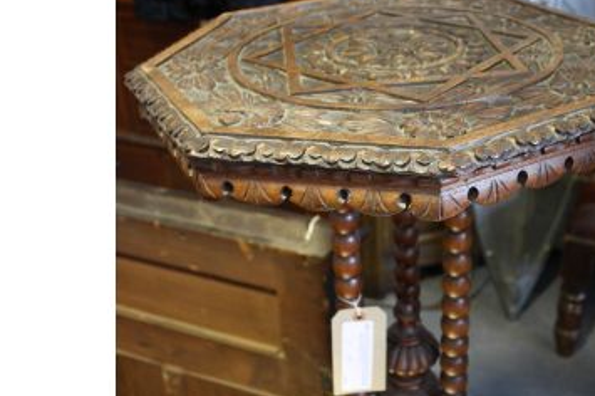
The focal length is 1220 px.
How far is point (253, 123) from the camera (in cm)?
133.2
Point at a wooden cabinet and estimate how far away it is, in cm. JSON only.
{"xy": [222, 358], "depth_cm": 206.8}
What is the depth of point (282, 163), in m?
1.290
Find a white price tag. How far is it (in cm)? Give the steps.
Position in the image: (359, 351)
Opposite edges: (356, 391), (362, 309)
Span in the image = sqrt((362 - 356)**2 + (391 - 309)**2) = 82 px
Physical span ~ 10.4 cm
Distance = focal length * physical span / span in the image = 1220 * 10.4 / 82 = 154.7 cm
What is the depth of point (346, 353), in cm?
153.8
